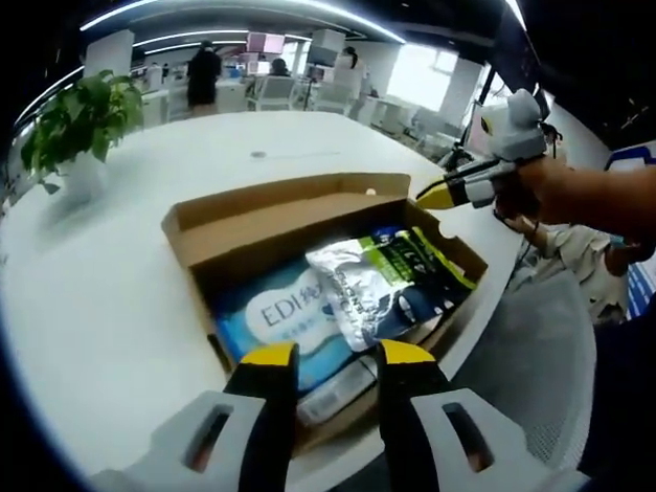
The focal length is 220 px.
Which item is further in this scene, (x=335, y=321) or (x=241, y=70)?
(x=241, y=70)

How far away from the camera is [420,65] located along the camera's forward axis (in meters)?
3.550

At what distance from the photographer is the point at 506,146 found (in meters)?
0.156

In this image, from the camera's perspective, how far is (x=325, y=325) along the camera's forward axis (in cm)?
19.7

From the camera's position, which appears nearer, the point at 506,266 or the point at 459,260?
the point at 459,260

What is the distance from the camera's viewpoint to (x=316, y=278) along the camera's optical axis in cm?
22.3

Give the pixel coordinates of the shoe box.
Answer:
(268, 220)

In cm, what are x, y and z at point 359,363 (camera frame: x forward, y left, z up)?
(18.1, -2.8, -10.8)

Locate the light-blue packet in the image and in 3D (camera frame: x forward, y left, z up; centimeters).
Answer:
[270, 315], at (19.2, 5.3, -6.4)

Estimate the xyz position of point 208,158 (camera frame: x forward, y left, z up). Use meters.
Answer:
(0.469, 0.304, 0.219)

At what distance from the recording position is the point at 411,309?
0.619 ft

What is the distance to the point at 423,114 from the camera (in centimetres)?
397.6

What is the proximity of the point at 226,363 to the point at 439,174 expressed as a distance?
2.806ft

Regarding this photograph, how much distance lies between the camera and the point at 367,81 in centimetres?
291.6

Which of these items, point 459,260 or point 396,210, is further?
point 396,210

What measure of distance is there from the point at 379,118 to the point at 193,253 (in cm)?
513.6

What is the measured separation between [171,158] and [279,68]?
2.565 m

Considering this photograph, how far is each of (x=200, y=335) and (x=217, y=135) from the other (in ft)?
2.135

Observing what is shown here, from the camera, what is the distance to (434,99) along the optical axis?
370.8 cm
